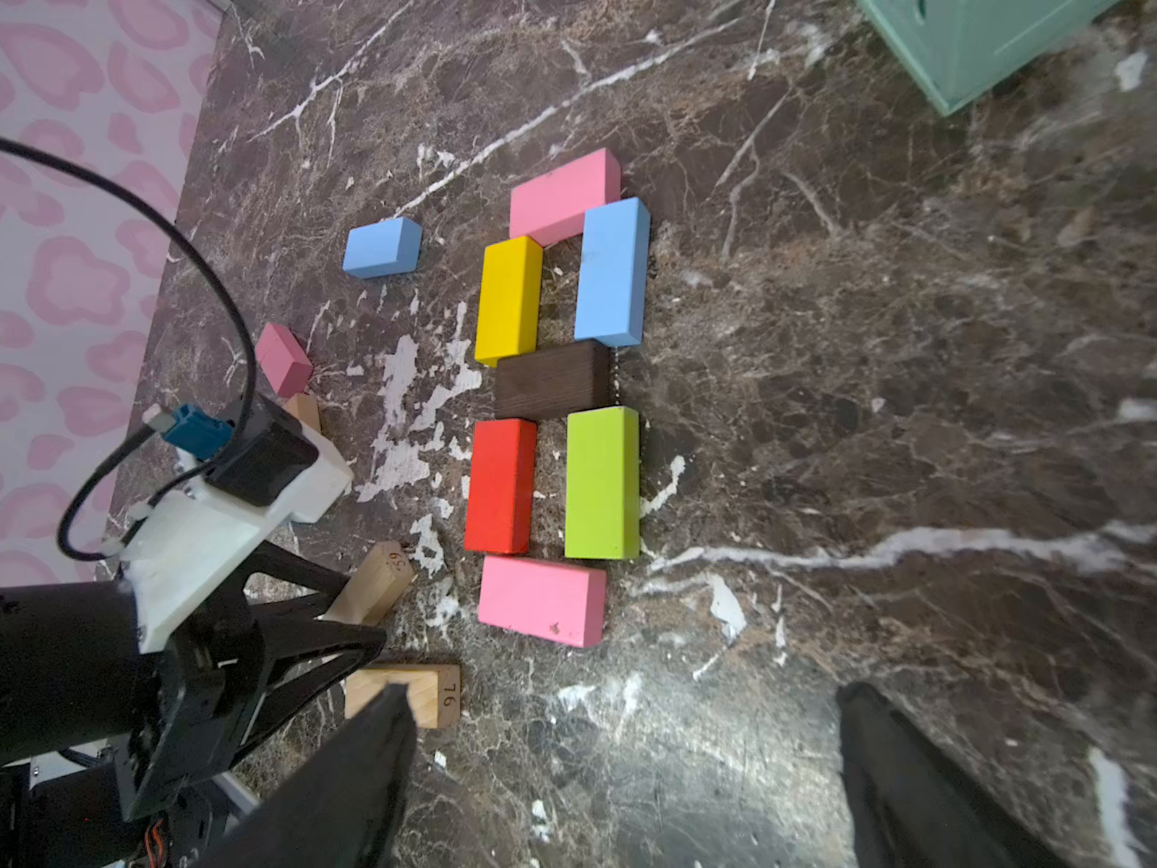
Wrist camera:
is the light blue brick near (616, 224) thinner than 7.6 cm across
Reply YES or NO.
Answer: YES.
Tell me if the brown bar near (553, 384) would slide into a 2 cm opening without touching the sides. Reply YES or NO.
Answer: NO.
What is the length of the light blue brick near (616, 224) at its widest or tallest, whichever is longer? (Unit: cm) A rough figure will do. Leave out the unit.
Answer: 6
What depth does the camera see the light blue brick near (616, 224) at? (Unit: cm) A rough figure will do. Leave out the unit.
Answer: 22
